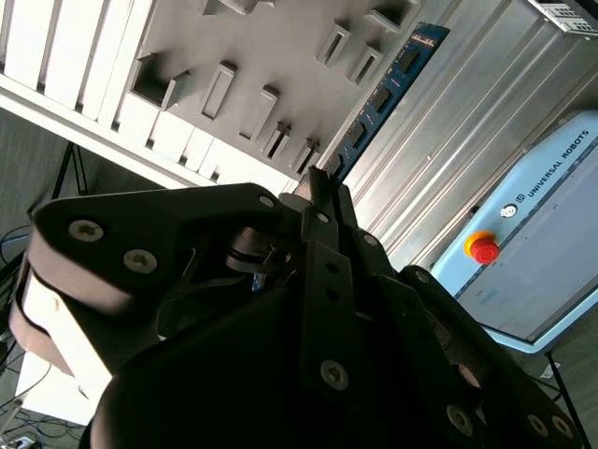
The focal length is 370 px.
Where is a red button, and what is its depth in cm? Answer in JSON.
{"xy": [484, 250], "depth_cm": 40.7}
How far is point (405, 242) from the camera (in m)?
0.475
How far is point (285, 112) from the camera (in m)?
0.385
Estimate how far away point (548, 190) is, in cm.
39.2
